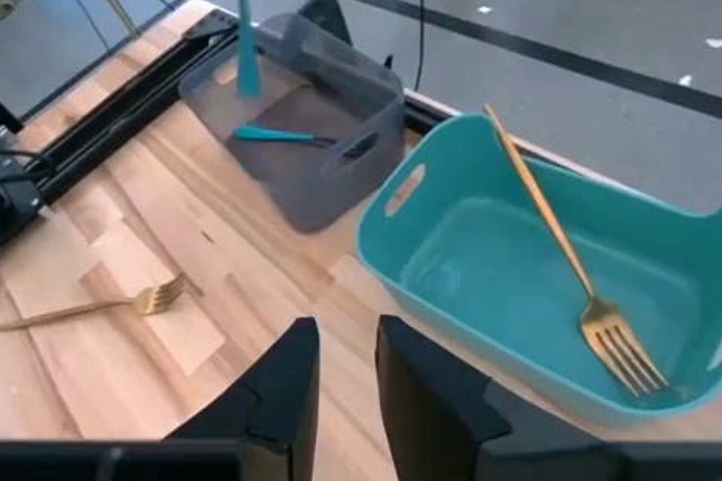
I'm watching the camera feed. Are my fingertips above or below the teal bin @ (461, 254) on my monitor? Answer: The fingertips appear below the teal bin @ (461, 254) in the 2D image.
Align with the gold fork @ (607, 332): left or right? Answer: Right.
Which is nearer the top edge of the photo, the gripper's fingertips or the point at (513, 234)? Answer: The point at (513, 234) is closer to the top edge than the gripper's fingertips.
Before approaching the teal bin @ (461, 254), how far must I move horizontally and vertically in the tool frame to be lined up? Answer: In the gripper's frame, pointing the fingers straight at the teal bin @ (461, 254) calls for a shift of 10.6cm to the right and 8.2cm down.
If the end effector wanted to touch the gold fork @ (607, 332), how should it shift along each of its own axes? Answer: The gripper should go 18.0cm to the right, 10.5cm down and 18.2cm forward.
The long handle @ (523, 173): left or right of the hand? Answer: Going by the photo, right.
